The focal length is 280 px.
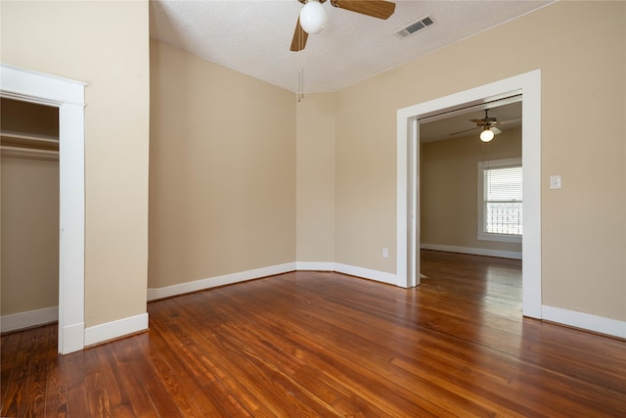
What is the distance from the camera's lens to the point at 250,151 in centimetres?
388

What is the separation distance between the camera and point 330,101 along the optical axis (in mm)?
4410

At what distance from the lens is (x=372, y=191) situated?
3.93 metres

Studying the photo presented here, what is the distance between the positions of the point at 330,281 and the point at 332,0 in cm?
310

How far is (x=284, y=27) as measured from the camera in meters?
2.80

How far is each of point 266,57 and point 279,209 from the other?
6.67 feet

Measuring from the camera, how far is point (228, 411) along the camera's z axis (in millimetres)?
1373

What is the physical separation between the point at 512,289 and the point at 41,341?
476 centimetres

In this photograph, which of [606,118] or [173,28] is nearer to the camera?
[606,118]

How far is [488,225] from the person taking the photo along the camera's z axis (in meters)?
6.21

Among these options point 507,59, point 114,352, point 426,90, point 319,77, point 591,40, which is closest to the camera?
point 114,352

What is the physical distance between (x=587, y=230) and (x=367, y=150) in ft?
8.13

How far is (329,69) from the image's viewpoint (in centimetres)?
369

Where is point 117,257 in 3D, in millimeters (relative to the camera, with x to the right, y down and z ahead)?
(-1499, 376, 2129)

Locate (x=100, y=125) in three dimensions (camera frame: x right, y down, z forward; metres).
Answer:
(-1.57, -0.61, 2.05)

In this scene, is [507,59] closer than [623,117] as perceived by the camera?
No

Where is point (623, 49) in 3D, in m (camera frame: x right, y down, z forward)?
(2.40, -1.23, 2.14)

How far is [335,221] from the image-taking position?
14.4ft

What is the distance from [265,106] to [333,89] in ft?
3.62

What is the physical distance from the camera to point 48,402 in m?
1.43

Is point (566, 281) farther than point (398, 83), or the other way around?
point (398, 83)

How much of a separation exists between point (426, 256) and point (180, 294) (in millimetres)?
4890

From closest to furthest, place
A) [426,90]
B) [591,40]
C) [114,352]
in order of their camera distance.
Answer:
[114,352], [591,40], [426,90]
